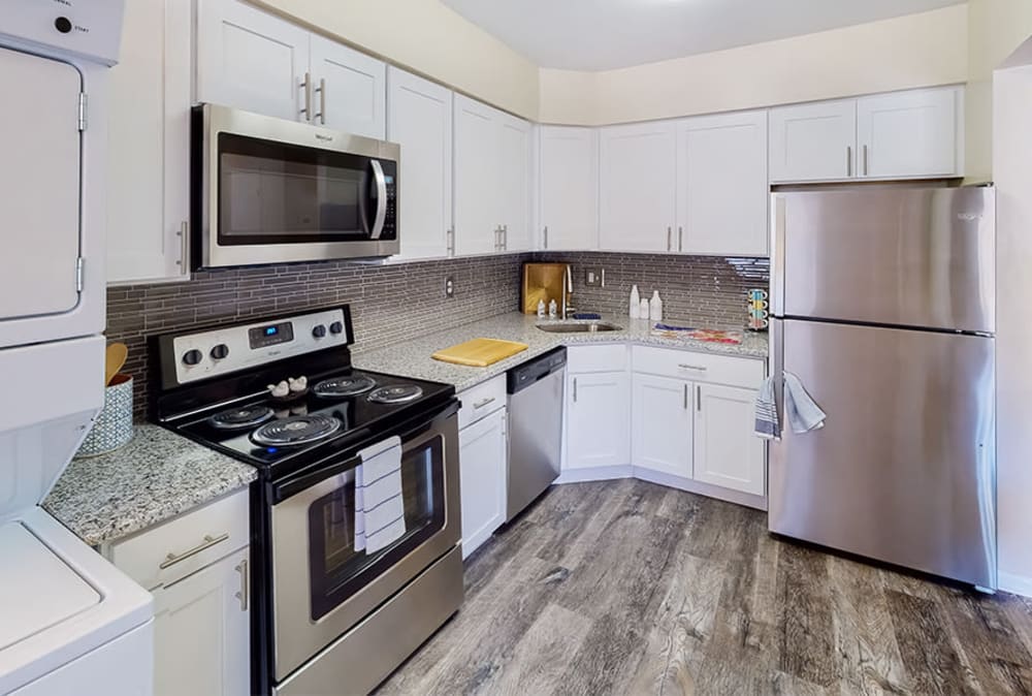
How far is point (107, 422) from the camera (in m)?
1.531
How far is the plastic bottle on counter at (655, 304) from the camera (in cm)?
376.2
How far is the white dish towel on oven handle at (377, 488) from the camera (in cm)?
174.7
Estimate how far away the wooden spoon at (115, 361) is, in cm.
159.6
